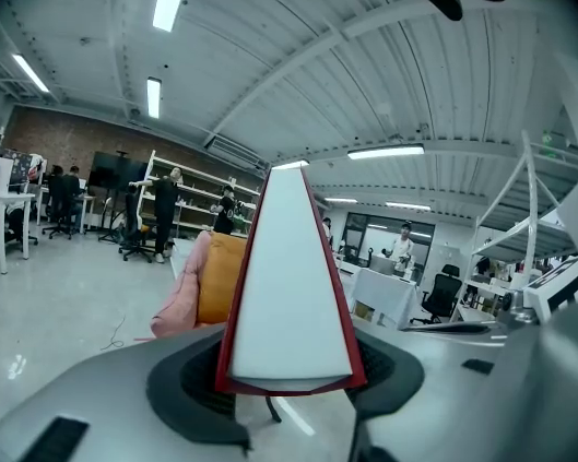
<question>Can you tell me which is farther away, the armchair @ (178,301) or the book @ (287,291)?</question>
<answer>The armchair.</answer>
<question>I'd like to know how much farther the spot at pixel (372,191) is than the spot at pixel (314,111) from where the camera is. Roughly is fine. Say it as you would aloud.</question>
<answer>Seven feet.</answer>
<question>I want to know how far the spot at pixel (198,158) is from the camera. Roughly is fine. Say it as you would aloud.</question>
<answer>Twelve feet.</answer>
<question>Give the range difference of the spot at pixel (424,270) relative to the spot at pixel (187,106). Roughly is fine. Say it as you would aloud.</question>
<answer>Six feet.</answer>
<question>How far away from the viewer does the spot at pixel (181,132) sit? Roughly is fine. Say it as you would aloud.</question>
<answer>Eleven feet.</answer>
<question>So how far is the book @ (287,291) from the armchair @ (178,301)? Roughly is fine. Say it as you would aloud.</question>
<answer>Two feet.</answer>
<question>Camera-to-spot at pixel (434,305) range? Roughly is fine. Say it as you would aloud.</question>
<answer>Seven feet.</answer>
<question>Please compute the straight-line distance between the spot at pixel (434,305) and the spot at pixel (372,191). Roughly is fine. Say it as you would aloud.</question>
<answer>Ten feet.</answer>
